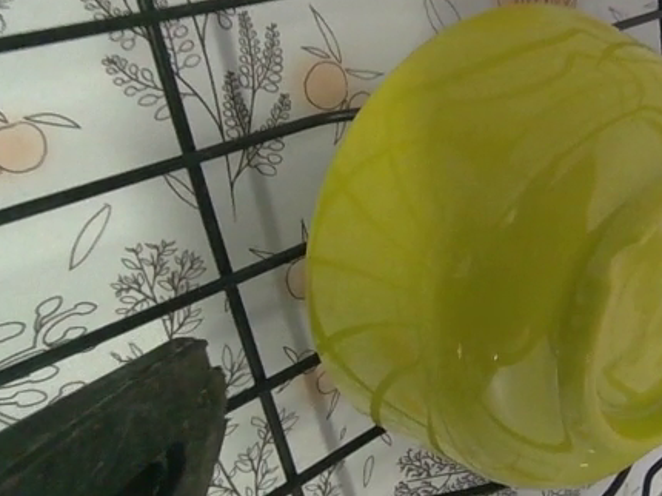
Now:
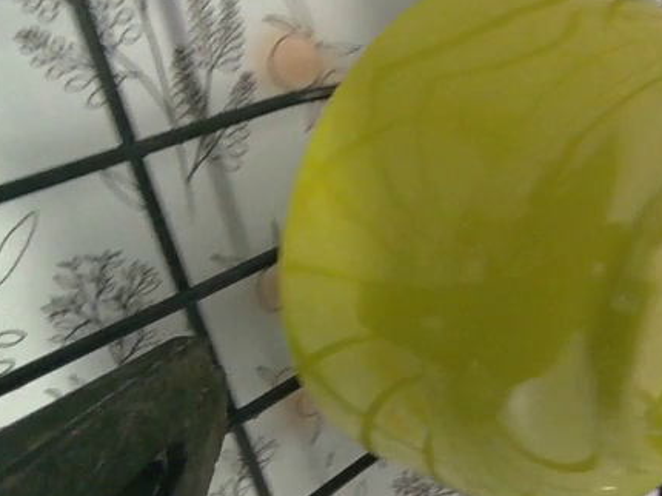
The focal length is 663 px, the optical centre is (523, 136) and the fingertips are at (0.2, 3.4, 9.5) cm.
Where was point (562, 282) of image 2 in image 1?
[536, 280]
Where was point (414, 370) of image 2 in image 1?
[416, 354]
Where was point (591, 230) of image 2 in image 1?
[565, 236]
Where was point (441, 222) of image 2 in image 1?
[439, 226]
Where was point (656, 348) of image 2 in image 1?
[621, 342]
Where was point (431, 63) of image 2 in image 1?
[439, 94]
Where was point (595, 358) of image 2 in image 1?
[561, 347]
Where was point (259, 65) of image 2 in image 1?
[295, 88]
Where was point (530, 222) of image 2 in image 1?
[513, 228]
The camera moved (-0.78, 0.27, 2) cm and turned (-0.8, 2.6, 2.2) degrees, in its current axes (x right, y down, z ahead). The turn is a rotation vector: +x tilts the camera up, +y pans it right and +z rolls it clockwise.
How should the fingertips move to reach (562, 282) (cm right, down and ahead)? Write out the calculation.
In image 1: (536, 280)
Lens distortion: small
Without the rotation = (536, 280) rotated by (0.8, -2.6, -2.2) degrees = (511, 270)
Shift in x = 511 - 562 = -51 px
Pixels from centre = 511 - 523 = -12 px
Depth = (focal length * move right - pixels from centre * move ahead) / shift = (663 * (-0.78) - (-12) * 2) / (-51) = (-517.14 - (-24)) / (-51) = -493.14 / (-51) = 9.7 cm
Right of the camera = (x - centre x) * depth / focal length = (562 - 523) * 9.7 / 663 = 0.6 cm
Down from the camera = (y - centre y) * depth / focal length = (282 - 136) * 9.7 / 663 = 2.1 cm
Offset = (right, down, depth) - fingertips = (0.6, 2.1, 9.7) - (0.2, 3.4, 9.5) = (0.4, -1.3, 0.2) cm
Would the fingertips close on that exact spot? maybe
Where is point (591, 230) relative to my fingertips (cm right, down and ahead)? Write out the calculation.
In image 1: (565, 236)
Lens distortion: small
Without the rotation = (565, 236) rotated by (0.8, -2.6, -2.2) degrees = (538, 225)
Shift in x = 538 - 591 = -53 px
Pixels from centre = 538 - 523 = 15 px
Depth = (focal length * move right - pixels from centre * move ahead) / shift = (663 * (-0.78) - 15 * 2) / (-53) = (-517.14 - 30) / (-53) = -547.14 / (-53) = 10.3 cm
Right of the camera = (x - centre x) * depth / focal length = (591 - 523) * 10.3 / 663 = 1.1 cm
Down from the camera = (y - centre y) * depth / focal length = (230 - 136) * 10.3 / 663 = 1.5 cm
Offset = (right, down, depth) - fingertips = (1.1, 1.5, 10.3) - (0.2, 3.4, 9.5) = (0.9, -1.9, 0.8) cm
Would the fingertips close on that exact spot? no
